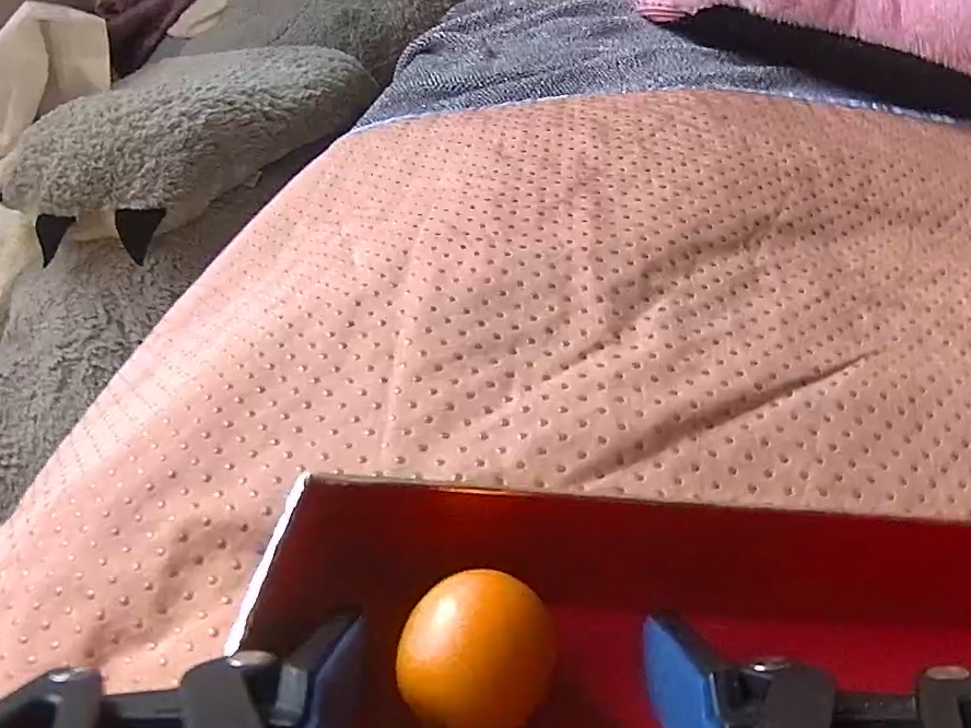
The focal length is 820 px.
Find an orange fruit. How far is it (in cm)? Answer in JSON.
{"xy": [477, 647], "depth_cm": 13.4}
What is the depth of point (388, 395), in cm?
21.7
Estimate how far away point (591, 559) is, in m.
0.159
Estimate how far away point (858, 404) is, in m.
0.217
